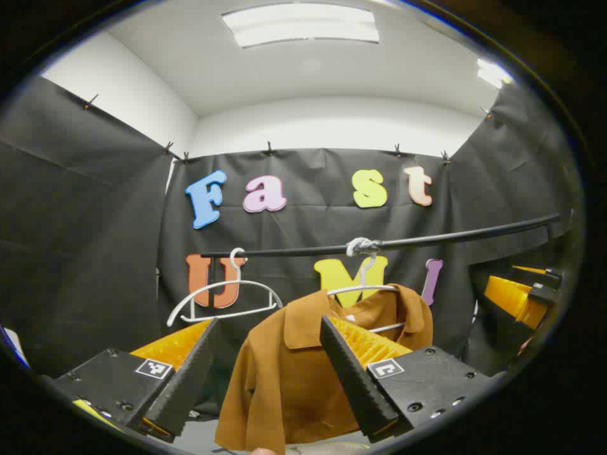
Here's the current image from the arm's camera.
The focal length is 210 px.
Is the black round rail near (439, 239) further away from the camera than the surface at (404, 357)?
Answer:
Yes
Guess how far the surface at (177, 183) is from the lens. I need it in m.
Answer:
1.072 m
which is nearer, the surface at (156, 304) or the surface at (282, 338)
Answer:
The surface at (282, 338)
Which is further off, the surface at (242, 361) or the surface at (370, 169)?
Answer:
The surface at (370, 169)
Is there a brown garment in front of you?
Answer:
Yes, a brown garment is in front of you.
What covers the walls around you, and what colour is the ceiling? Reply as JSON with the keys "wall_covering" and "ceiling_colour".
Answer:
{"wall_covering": "black sheets", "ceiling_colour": "white"}
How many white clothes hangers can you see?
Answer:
Two hangers
